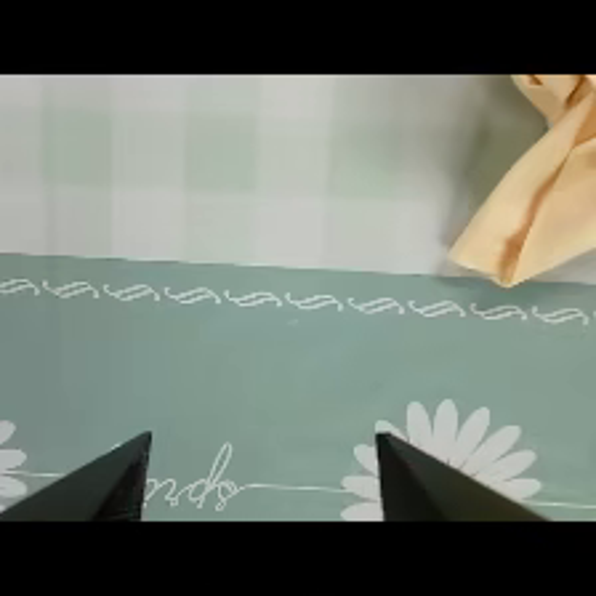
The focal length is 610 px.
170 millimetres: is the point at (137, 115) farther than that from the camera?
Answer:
Yep.
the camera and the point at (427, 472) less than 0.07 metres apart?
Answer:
Nope.
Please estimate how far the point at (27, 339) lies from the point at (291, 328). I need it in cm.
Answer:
About 15.9 centimetres.
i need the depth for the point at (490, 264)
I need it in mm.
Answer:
About 350 millimetres.
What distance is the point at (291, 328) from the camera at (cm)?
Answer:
About 36.3 centimetres.
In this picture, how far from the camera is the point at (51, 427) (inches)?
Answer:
About 15.0 inches.
